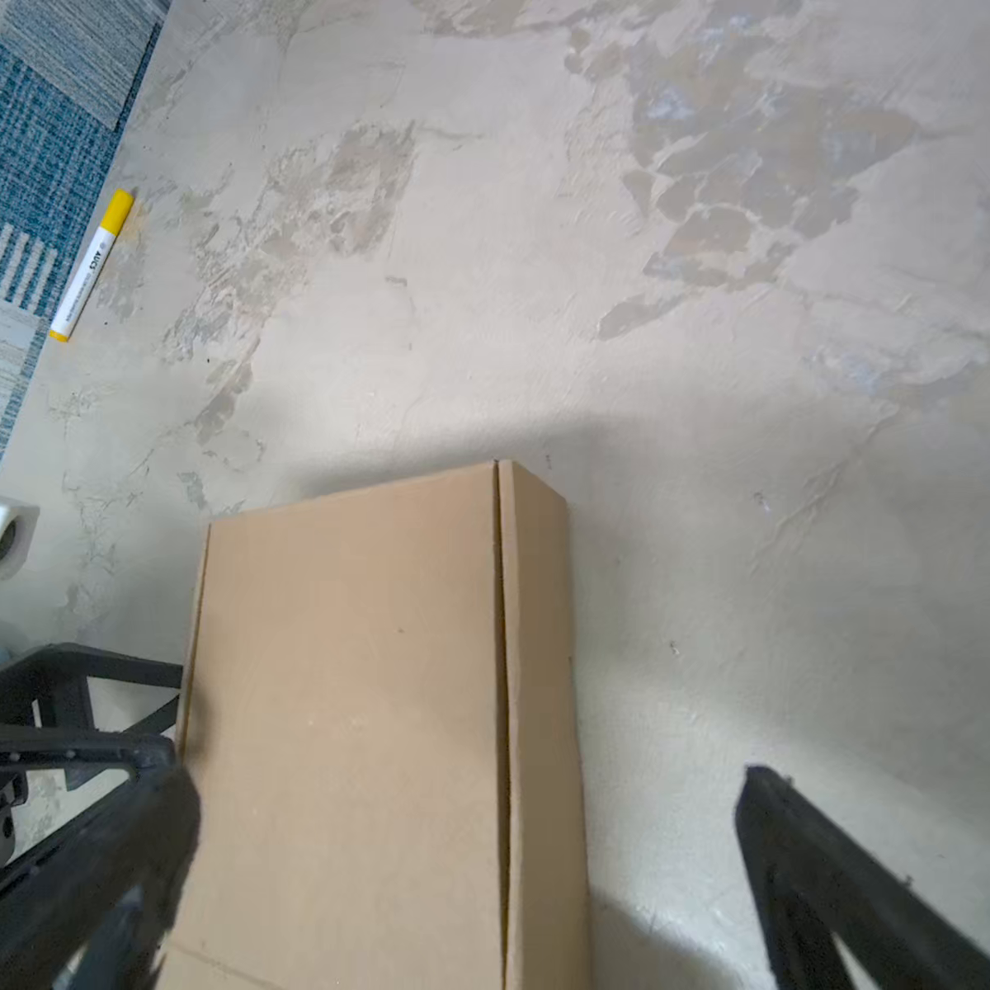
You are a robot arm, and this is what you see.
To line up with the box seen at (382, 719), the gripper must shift left.
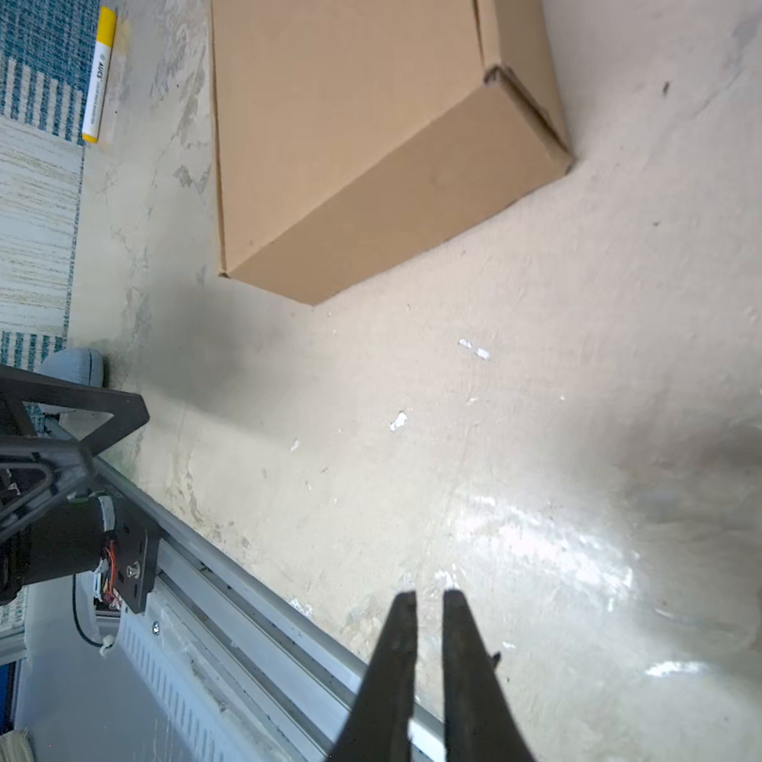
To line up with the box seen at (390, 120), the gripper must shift left.
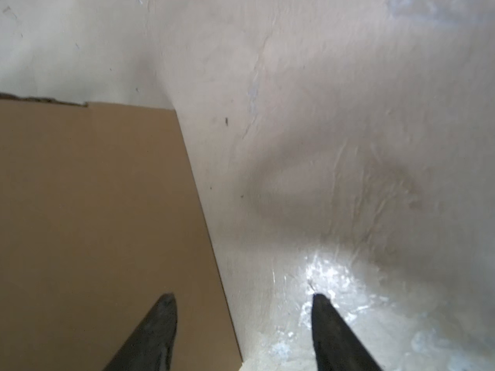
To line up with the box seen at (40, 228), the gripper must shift left.
